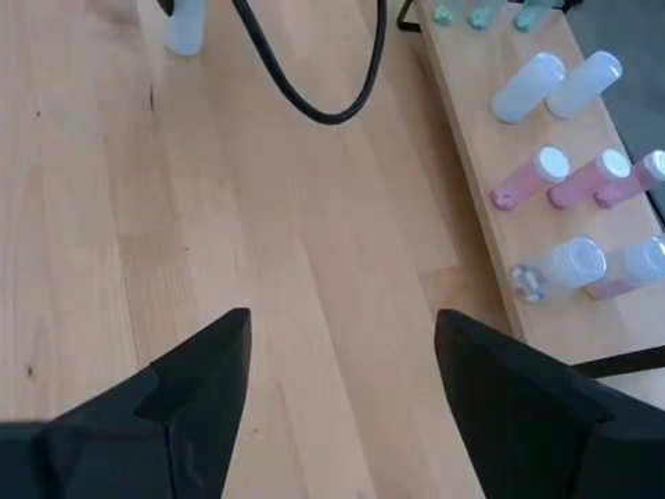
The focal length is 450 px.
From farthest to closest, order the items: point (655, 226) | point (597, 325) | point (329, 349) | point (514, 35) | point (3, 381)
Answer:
point (514, 35) > point (655, 226) > point (597, 325) > point (329, 349) > point (3, 381)

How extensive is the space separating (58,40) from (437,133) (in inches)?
14.20

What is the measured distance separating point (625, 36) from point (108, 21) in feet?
8.837

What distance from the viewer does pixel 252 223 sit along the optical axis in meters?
0.368

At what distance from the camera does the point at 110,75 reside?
375 mm

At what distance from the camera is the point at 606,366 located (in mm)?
287

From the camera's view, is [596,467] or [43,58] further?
[43,58]

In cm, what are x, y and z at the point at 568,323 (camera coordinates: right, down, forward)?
(19.0, 6.0, 37.2)

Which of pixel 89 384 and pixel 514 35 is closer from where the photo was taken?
pixel 89 384

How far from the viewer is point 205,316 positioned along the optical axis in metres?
0.329

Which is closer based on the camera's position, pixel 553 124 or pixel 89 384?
pixel 89 384

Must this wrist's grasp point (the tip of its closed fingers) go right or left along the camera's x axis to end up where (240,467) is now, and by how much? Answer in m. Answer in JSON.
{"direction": "left", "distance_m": 0.067}

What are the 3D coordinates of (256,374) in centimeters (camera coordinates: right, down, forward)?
(-5.6, 9.1, 32.7)

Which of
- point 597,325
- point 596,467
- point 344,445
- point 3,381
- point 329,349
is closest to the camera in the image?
point 596,467

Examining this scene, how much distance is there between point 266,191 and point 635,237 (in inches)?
13.64

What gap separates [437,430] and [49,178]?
35.5cm

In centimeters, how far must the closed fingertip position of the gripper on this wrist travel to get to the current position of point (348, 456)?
25.4

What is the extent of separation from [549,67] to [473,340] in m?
0.381

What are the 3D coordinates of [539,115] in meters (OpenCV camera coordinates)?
(0.205, -0.133, 0.457)

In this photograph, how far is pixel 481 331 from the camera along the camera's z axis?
9.0 centimetres

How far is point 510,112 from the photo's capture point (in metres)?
0.427

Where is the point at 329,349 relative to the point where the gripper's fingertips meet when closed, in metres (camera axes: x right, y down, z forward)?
(-0.008, 0.060, 0.241)

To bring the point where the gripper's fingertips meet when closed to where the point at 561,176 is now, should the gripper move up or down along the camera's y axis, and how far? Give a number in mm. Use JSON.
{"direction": "up", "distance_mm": 72}

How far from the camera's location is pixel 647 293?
1.357ft

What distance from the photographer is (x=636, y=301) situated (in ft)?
1.332

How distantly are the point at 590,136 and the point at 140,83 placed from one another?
439mm

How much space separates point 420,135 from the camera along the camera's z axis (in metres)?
0.462
